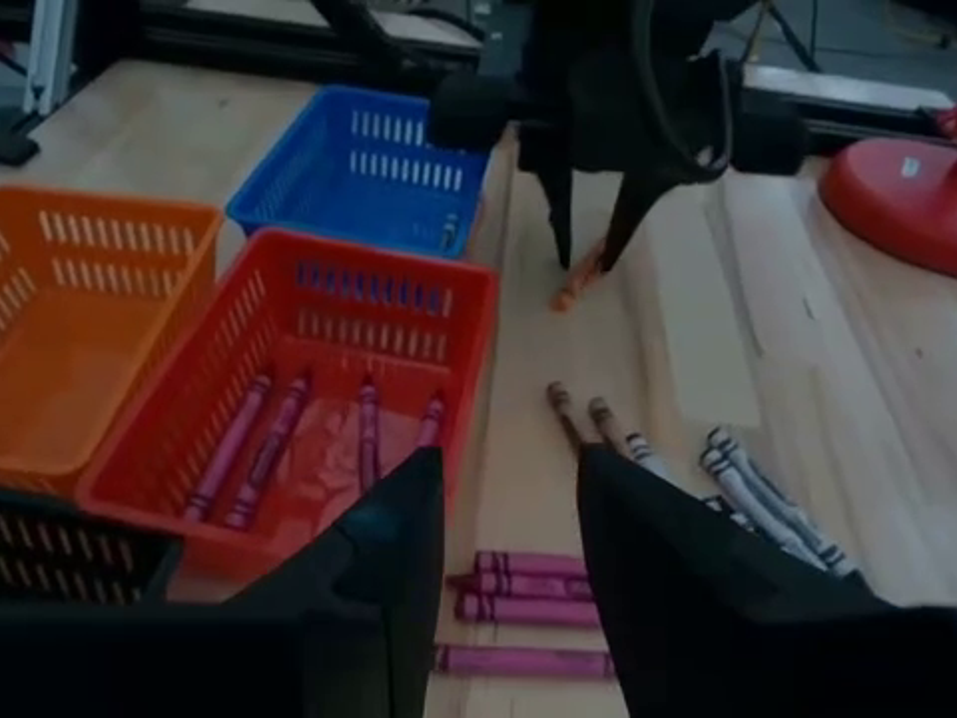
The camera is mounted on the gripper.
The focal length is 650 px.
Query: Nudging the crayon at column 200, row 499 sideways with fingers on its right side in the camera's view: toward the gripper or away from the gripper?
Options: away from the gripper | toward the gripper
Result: away from the gripper
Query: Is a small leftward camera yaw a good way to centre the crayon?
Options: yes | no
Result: yes
